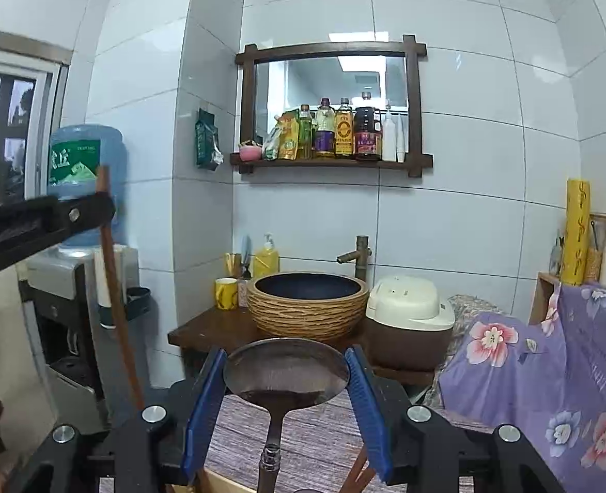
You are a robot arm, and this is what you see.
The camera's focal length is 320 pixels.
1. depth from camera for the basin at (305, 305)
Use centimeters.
about 81.5 centimeters
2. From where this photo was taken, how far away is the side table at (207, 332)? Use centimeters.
about 94.0 centimeters
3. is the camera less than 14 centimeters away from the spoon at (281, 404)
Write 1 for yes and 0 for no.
1
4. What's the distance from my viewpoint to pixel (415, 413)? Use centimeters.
about 7.5 centimeters
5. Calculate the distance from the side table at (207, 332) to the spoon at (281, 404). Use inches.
about 36.2 inches
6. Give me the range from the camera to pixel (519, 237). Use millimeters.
about 1024 millimeters
